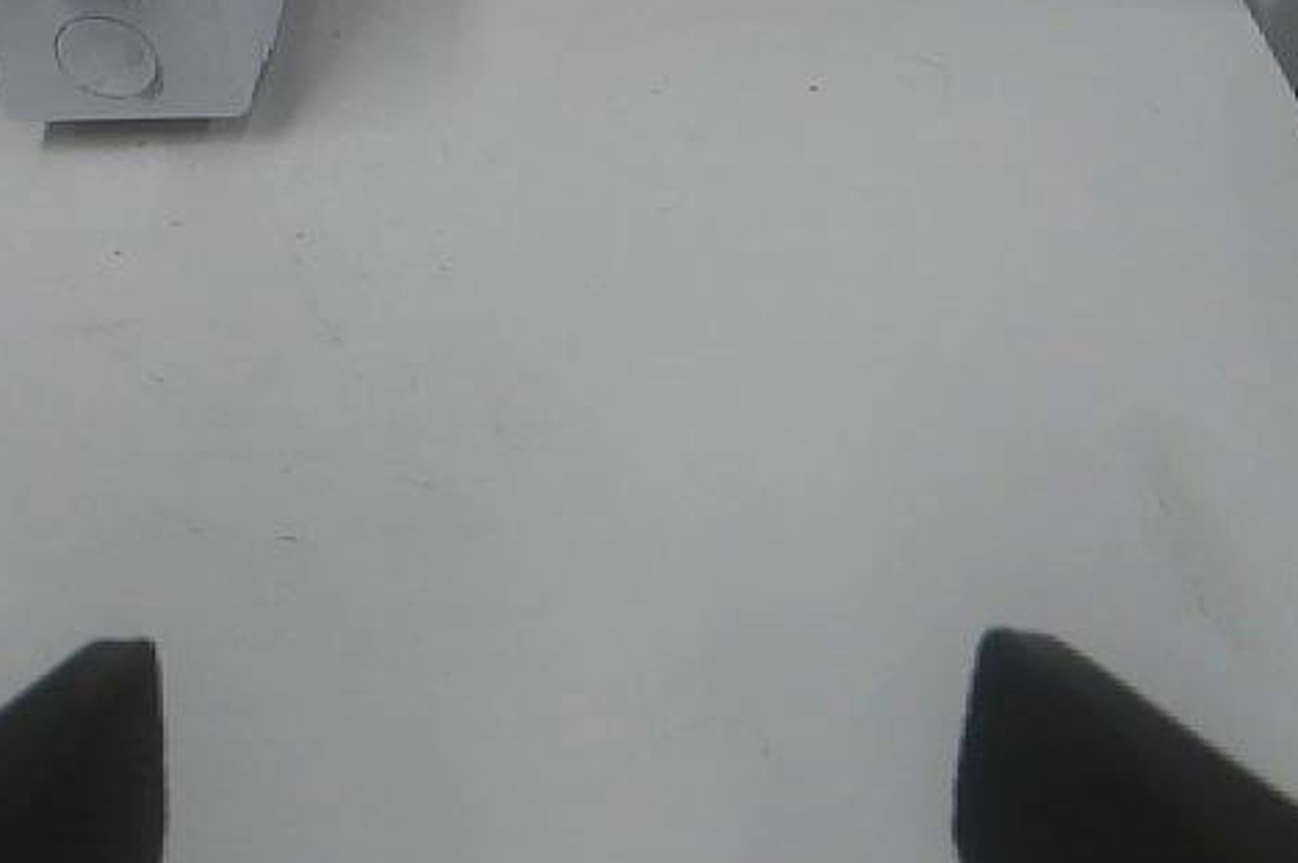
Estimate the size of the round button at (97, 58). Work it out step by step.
True size ≈ 3.5 cm
Edges: (59, 58), (156, 58)
Apparent size = 156 - 59 = 97 px
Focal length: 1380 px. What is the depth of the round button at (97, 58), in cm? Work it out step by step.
Depth = focal length · true size / apparent size = 1380 · 3.5 / 97 = 49.8 cm
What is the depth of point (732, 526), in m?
0.421
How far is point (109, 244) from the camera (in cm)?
50.7
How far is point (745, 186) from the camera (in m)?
0.516
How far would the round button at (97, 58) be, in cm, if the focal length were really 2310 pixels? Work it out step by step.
Depth = focal length · true size / apparent size = 2310 · 3.5 / 97 = 83.4 cm
